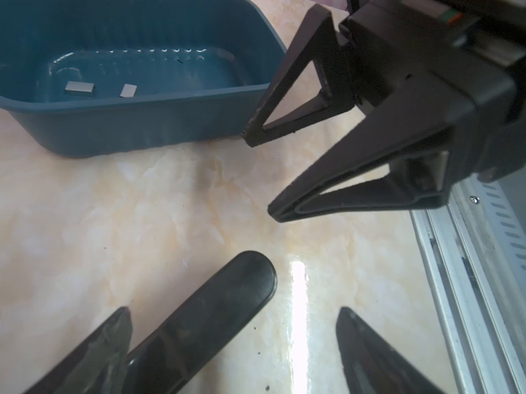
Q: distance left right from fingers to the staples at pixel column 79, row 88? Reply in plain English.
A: The side-to-side move that centers the gripper on the staples at pixel column 79, row 88 is 0.150 m to the left.
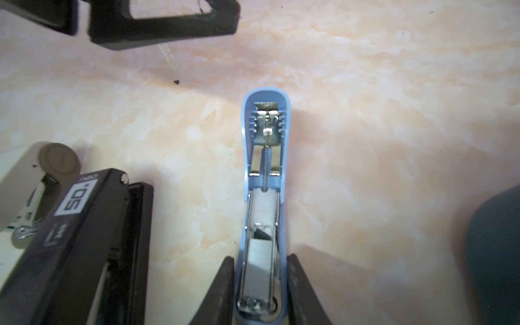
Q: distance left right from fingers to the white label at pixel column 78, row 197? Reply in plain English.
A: The side-to-side move that centers the gripper on the white label at pixel column 78, row 197 is 0.090 m to the left.
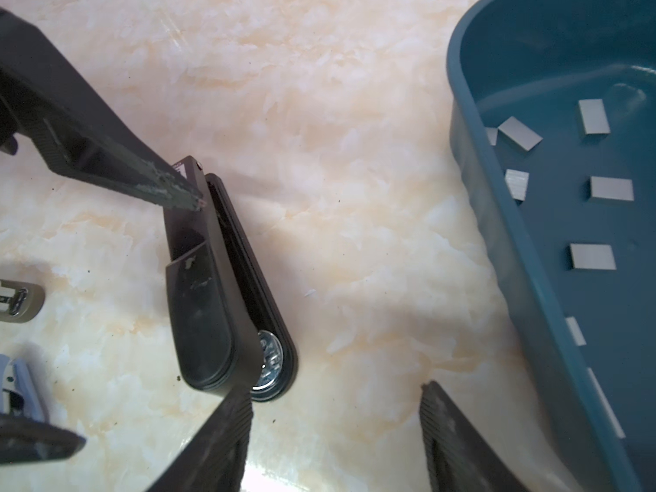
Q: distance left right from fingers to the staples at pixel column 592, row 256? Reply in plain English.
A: The side-to-side move that centers the gripper on the staples at pixel column 592, row 256 is 0.135 m to the right.
